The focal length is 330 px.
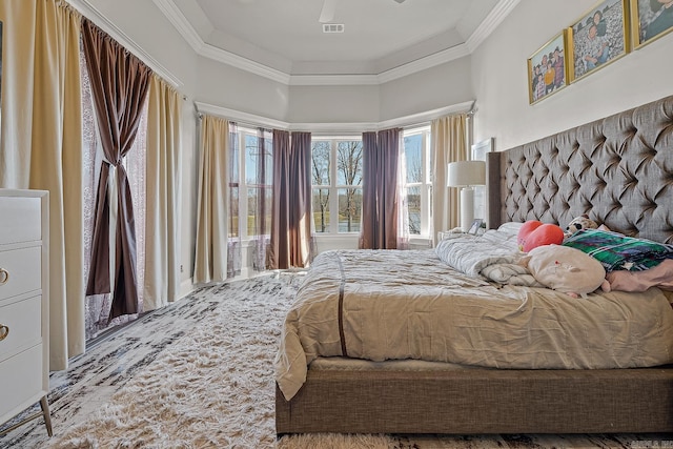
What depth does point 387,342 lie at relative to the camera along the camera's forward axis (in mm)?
1328

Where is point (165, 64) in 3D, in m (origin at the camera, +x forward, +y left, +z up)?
(3.30, 1.73, 1.62)

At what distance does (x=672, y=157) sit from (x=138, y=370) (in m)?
2.99

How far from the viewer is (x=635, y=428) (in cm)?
130

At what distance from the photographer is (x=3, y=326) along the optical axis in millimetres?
1171

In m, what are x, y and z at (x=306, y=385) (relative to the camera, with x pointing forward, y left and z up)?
(1.30, 0.12, -0.64)

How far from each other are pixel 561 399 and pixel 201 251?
12.1 feet

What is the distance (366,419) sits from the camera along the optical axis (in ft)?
4.35

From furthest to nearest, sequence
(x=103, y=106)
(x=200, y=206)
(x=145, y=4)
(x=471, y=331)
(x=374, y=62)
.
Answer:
(x=374, y=62)
(x=200, y=206)
(x=145, y=4)
(x=103, y=106)
(x=471, y=331)

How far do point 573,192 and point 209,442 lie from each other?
2.48 m

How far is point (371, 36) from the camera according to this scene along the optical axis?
409cm

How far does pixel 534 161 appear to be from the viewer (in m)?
2.61

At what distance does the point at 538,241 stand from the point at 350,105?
368cm

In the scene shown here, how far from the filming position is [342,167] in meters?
5.13

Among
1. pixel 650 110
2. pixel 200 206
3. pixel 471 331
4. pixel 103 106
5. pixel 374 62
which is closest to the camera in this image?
pixel 471 331

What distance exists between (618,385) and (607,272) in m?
0.45

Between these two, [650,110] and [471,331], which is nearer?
[471,331]

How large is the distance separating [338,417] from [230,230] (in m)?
3.38

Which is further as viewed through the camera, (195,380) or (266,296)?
(266,296)

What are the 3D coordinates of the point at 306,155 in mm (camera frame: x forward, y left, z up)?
(4898, 450, 1042)

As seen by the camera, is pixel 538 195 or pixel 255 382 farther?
pixel 538 195

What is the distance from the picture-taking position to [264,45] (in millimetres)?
4340

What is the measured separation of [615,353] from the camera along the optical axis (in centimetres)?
130
